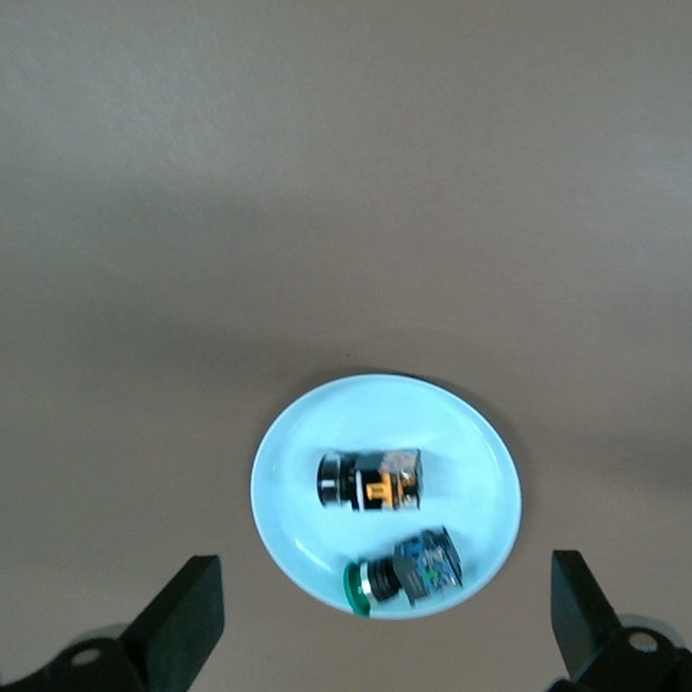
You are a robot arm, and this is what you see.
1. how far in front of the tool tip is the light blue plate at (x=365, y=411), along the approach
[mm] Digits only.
223
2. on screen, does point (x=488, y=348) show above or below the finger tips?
above
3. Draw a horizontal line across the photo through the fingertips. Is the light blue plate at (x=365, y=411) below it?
no
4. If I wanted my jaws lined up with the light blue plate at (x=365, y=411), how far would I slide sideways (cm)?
3.1 left
